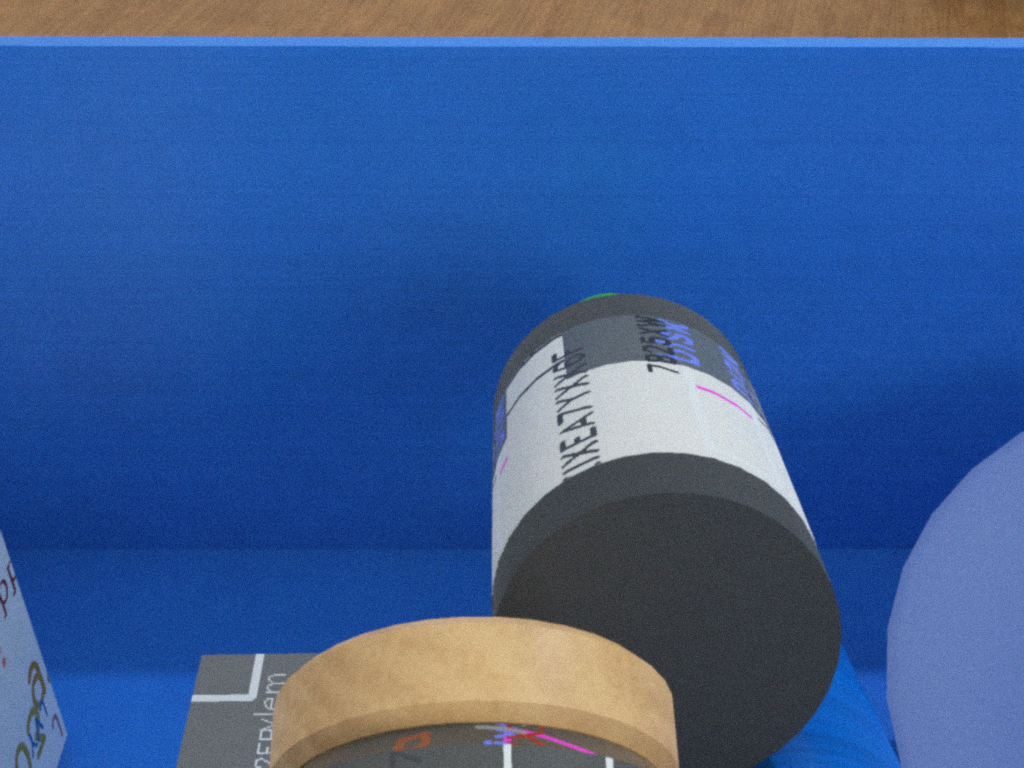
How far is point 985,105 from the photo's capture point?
384 mm

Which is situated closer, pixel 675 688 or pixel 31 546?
pixel 675 688

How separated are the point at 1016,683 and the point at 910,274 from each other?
129mm

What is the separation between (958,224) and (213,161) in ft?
0.660

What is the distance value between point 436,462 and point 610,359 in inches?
6.36

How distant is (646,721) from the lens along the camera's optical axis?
0.656 feet

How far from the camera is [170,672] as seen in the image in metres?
0.425

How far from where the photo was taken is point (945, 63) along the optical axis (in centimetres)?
37.7

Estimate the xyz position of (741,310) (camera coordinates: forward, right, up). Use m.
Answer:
(0.419, 0.065, 0.021)

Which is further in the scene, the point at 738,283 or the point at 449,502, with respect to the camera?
the point at 449,502

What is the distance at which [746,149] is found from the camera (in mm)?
391

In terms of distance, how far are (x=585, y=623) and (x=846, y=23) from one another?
251.2 cm

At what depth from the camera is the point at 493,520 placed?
0.941 feet

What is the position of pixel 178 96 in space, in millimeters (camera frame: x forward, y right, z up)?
(381, -86, 74)

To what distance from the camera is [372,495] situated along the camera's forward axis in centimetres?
45.6

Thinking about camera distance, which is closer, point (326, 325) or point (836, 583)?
point (326, 325)

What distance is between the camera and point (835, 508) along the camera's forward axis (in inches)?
18.12
